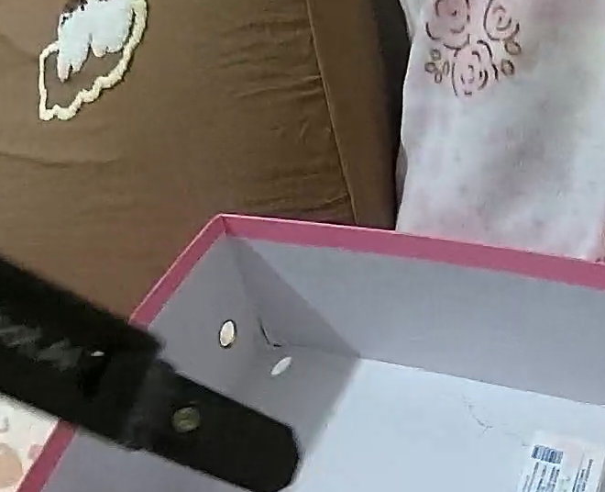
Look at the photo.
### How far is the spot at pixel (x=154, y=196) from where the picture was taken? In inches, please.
20.1

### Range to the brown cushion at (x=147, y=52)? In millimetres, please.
486

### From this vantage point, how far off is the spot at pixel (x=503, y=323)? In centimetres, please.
38.7

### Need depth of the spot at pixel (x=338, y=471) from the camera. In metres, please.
0.405

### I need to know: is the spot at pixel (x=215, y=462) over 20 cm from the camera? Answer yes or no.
no

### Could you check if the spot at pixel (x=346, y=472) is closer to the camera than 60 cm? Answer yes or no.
yes

